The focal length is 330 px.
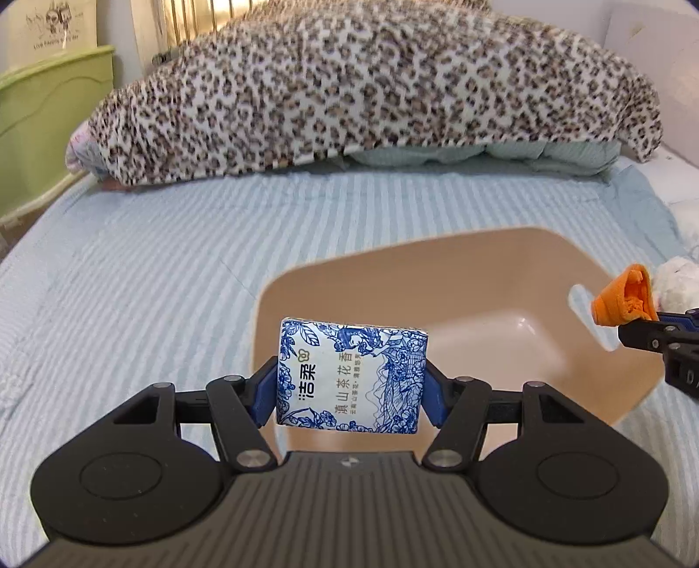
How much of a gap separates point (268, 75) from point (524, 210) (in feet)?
1.793

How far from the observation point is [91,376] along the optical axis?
11.54 inches

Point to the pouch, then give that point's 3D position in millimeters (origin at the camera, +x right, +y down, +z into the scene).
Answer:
[624, 297], at (165, 8, 144)

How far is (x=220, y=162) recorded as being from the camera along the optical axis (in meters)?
0.625

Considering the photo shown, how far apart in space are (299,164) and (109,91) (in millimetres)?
1080

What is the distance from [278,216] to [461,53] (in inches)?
18.12

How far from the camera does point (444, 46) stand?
0.477 meters

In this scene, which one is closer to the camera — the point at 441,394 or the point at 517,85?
the point at 441,394

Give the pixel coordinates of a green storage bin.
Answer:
[39, 114]

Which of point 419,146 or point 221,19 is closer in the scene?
point 419,146

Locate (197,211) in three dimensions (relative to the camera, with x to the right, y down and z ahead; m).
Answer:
(-0.290, -0.138, 0.561)

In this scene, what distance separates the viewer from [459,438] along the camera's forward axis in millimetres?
67

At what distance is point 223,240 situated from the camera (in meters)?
0.483

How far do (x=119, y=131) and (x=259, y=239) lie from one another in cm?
51.0

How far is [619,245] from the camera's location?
0.433 m

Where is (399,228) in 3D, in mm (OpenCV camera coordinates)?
(76, -85, 495)

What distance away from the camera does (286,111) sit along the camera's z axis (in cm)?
55.1

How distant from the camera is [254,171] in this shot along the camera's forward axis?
2.093ft

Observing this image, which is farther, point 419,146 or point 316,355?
point 419,146

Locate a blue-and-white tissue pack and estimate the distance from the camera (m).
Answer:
(351,375), 0.122 m

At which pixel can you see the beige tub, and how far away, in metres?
(502, 258), 0.307 metres
